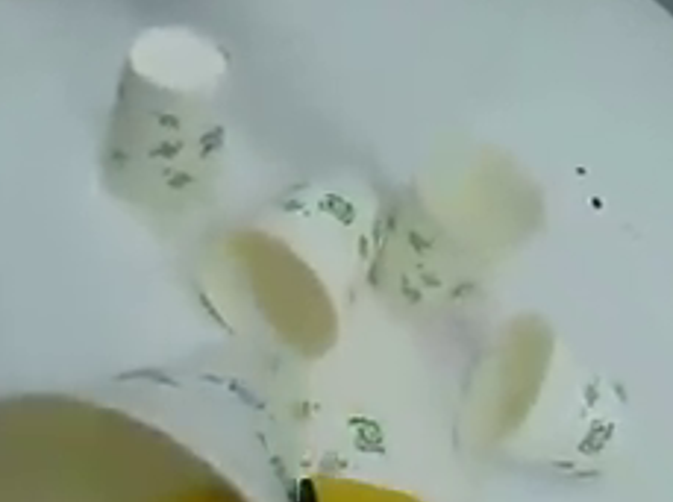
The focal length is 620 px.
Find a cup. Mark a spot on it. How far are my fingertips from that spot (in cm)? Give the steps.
Where the fingertips would meet: at (341, 426), depth ≈ 12.8 cm
Cup: at (277, 274), depth ≈ 28.2 cm
Forward = object depth - fingertip depth = 28.2 - 12.8 = 15.4 cm
Right of the fingertips ≈ -1.7 cm
Down from the fingertips ≈ -0.9 cm
Straight-line distance = sqrt(forward^2 + right^2 + down^2) = sqrt(15.4^2 + (-1.7)^2 + (-0.9)^2) = 15.5 cm
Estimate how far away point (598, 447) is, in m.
0.25
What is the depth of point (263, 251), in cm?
28.2
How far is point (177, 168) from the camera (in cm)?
31.7
